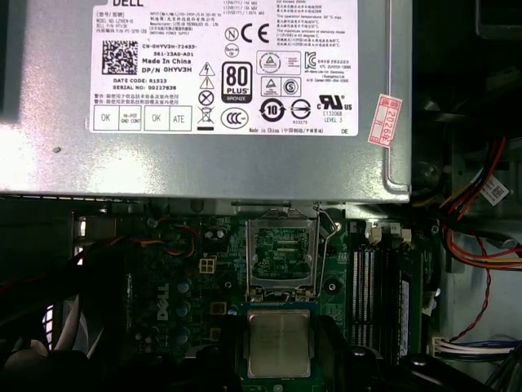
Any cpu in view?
yep
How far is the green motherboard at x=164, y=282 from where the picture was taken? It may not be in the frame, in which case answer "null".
It's 9.2 in away.
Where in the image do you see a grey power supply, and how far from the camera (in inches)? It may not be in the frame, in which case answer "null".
x=49, y=156, 3.6 in
